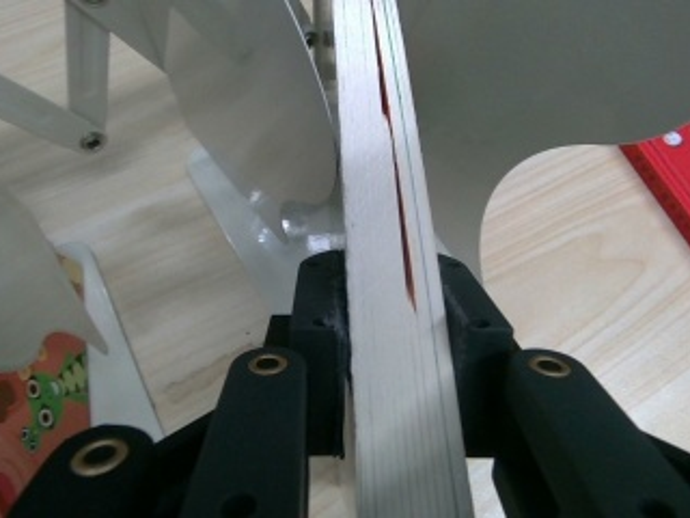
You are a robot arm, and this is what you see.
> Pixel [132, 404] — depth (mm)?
Pixel [132, 404] sits about 183 mm away.
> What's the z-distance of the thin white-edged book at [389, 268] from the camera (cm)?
It's about 8.6 cm away.
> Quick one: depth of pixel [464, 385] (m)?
I'd say 0.076 m.
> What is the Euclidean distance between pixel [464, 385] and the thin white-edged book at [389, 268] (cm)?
Roughly 2.4 cm.
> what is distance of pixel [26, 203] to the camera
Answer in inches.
About 8.4 in.
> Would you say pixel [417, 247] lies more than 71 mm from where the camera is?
Yes
